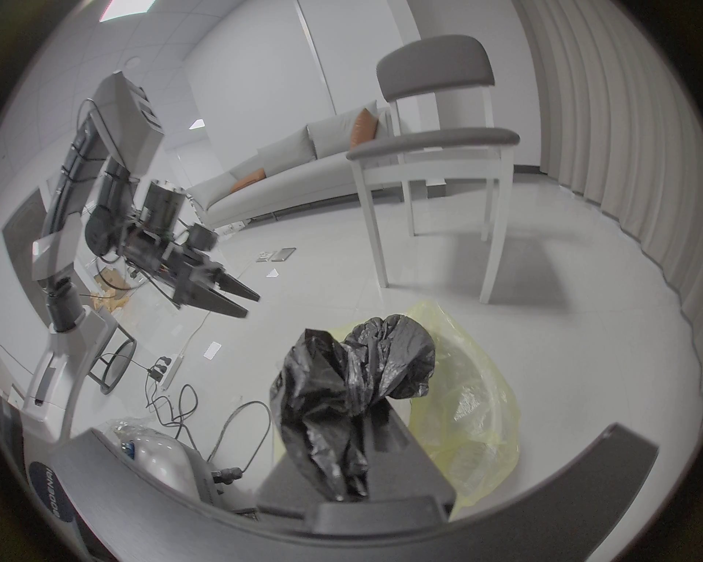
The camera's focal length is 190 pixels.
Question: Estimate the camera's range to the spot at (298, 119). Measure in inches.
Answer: Depth: 64.8 in.

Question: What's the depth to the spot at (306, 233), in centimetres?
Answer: Somewhere near 126.8 cm.

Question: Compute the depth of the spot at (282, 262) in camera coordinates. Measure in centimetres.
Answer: About 103.1 cm.

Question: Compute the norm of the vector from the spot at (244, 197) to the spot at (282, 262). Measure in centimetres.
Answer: About 118.2 cm.

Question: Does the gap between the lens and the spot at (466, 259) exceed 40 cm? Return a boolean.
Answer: True

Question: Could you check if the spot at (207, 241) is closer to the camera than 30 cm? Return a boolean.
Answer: True

